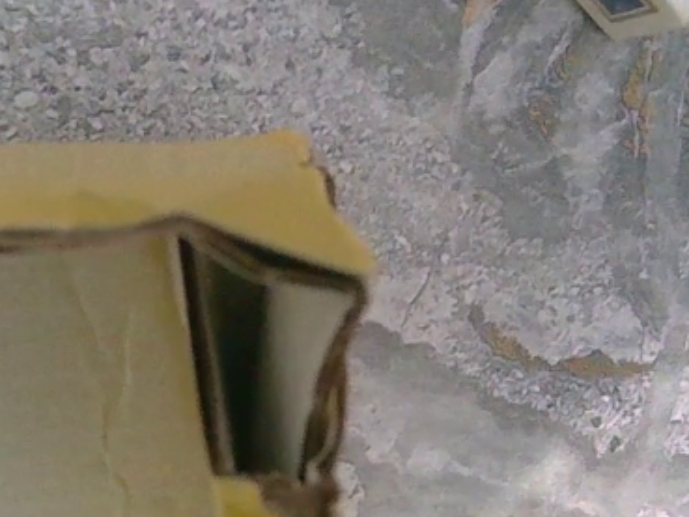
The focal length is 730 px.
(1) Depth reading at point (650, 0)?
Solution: The depth is 11.3 centimetres.
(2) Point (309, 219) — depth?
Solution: Its depth is about 12.0 centimetres.
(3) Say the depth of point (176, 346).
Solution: Close to 11.4 centimetres.
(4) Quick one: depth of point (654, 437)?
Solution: 14.8 centimetres.
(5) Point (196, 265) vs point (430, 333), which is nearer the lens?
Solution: Point (196, 265) is nearer.
